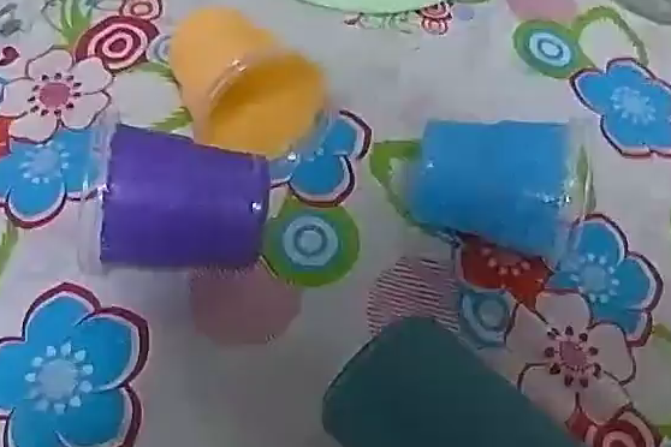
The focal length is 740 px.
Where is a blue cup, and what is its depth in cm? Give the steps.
Location: (515, 186)
Edge pixels: (485, 239), (519, 121)
Size in pixels = sqrt((519 - 485)^2 + (239 - 121)^2) = 123 px
Actual size: about 6.0 cm
Distance from the camera = focal length * actual size / size in pixels = 740 * 6.0 / 123 = 36.1 cm
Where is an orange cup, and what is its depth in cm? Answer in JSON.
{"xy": [227, 45], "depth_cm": 36.5}
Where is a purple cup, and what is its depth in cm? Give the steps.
Location: (173, 202)
Edge pixels: (90, 189), (266, 216)
Size in pixels = sqrt((266 - 90)^2 + (216 - 189)^2) = 178 px
Actual size: about 7.9 cm
Distance from the camera = focal length * actual size / size in pixels = 740 * 7.9 / 178 = 32.8 cm
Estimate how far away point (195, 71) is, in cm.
36.9
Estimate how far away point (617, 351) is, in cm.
35.5
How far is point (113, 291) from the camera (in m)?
0.355
